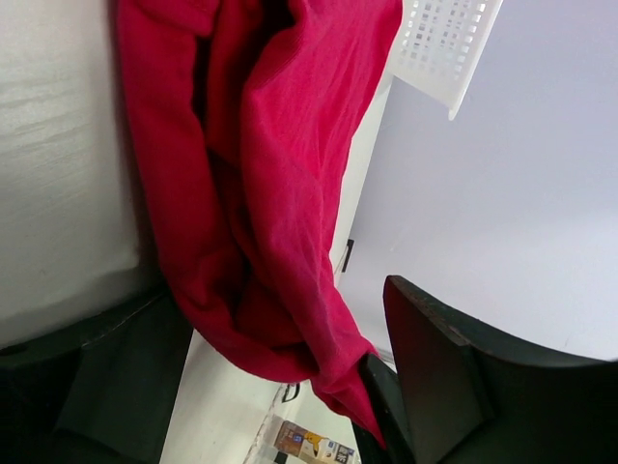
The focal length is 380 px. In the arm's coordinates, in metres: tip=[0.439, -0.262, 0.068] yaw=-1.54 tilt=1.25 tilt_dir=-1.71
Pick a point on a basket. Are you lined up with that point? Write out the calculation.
Basket: at (440, 39)
Spot straight below the gripper: (204, 253)
Offset right in the image ≈ 0.382 m
Offset up in the image ≈ -0.118 m (measured in the arm's xy plane; from this camera angle, the point appears above the landing spot)
Image right, in the arm's axes = (cos(yaw), sin(yaw)) = (cos(-1.54), sin(-1.54)) = (0.031, -1.000)
Image up, in the arm's axes = (-sin(yaw), cos(yaw)) = (1.000, 0.031)
Move = offset right × image right + offset up × image up = 0.382 × (0.031, -1.000) + (-0.118) × (1.000, 0.031) = (-0.106, -0.386) m
Goal = tip + move = (0.439, -0.262) + (-0.106, -0.386) = (0.333, -0.648) m
Length of the move = √((-0.106)² + (-0.386)²) = 0.400 m
Lined up (within 0.02 m)? 0.400 ≥ 0.02, so no
